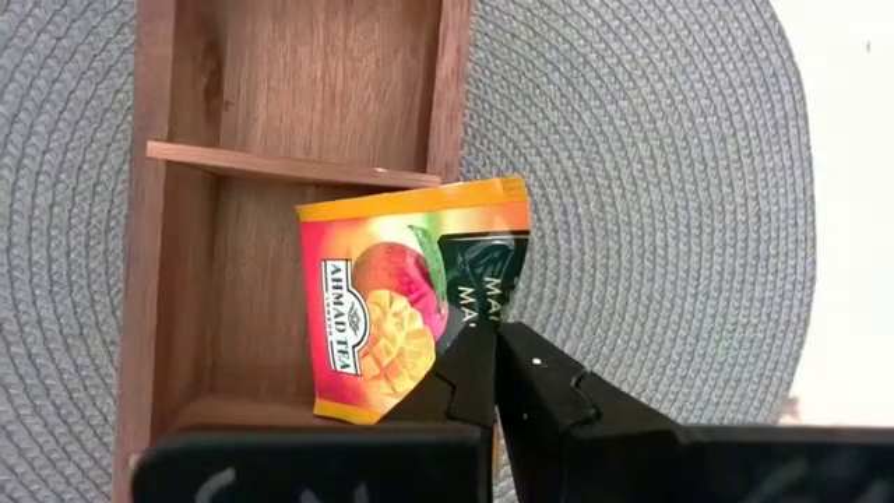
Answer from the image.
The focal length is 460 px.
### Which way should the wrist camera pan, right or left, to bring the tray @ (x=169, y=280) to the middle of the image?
left

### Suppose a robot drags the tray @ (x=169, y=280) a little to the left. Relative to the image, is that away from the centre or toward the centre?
away from the centre

